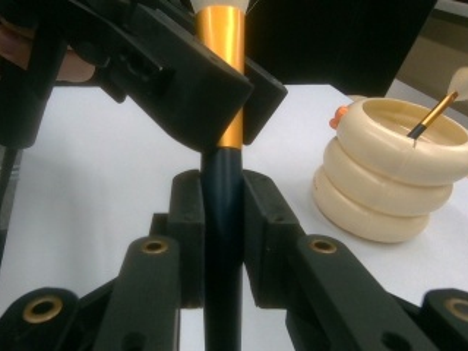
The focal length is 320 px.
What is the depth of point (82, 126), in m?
0.373
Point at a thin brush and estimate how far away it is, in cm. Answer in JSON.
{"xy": [464, 81], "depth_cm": 25.6}
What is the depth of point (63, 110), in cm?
39.6
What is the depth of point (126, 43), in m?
0.086
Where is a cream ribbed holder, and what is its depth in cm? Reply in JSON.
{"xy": [386, 174], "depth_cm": 23.8}
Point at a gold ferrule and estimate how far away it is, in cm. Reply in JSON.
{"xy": [218, 18], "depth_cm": 9.6}
